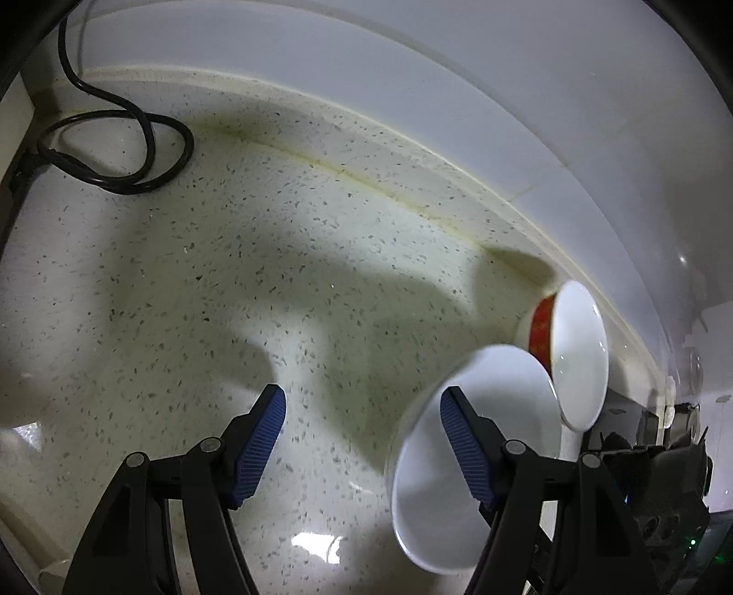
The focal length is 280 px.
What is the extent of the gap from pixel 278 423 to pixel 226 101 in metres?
0.165

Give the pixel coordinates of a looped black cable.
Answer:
[115,151]

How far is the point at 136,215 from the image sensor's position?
0.102 m

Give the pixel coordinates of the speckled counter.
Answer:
(275, 275)

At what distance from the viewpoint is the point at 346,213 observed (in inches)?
5.74

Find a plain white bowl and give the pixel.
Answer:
[473, 513]

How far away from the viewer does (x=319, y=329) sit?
128 mm

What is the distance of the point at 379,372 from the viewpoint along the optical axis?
0.441 feet

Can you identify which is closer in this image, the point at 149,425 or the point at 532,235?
the point at 149,425

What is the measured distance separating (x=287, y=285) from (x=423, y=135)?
0.347ft

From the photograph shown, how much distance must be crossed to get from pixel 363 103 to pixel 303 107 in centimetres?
3.1

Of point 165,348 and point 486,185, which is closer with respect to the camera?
point 165,348

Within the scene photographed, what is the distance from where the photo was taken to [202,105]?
0.108m

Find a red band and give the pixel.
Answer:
(541, 329)

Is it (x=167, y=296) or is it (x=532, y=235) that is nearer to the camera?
(x=167, y=296)

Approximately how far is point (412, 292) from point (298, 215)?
7.3cm

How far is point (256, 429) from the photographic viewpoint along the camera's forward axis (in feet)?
0.260

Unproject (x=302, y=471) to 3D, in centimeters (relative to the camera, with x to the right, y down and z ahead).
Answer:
(-2.7, 7.3, 11.1)

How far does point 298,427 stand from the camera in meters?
0.115

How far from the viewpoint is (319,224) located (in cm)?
13.9

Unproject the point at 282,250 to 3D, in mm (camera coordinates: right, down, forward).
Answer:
(-38, -29, 129)
